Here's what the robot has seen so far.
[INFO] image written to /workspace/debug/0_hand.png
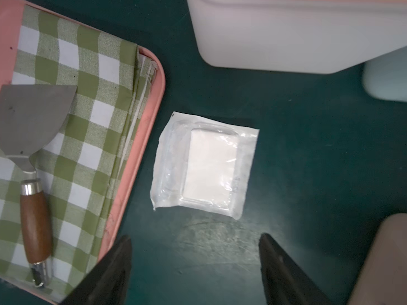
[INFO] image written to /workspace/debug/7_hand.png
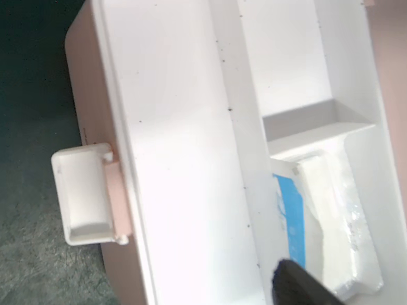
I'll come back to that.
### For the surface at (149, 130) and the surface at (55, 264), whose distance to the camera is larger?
The surface at (55, 264)

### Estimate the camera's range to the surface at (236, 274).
About 22.5 centimeters

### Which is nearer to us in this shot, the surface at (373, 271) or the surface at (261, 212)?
The surface at (261, 212)

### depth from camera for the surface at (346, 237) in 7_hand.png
About 25.9 centimeters

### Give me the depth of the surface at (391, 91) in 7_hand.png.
About 28.7 centimeters

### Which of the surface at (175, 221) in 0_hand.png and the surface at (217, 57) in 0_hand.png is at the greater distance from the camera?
The surface at (175, 221) in 0_hand.png

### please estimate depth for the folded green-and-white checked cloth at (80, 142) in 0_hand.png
About 20.8 centimeters

